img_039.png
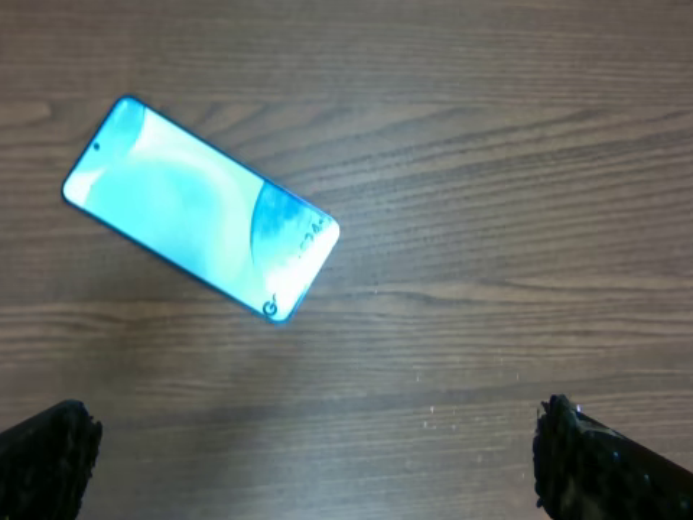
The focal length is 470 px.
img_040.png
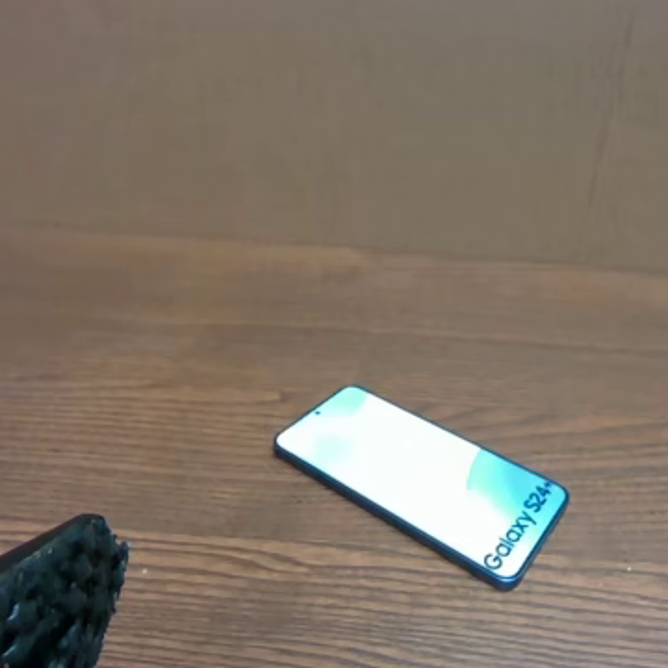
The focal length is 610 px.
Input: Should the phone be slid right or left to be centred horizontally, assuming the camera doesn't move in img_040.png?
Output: left
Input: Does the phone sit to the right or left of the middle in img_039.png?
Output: left
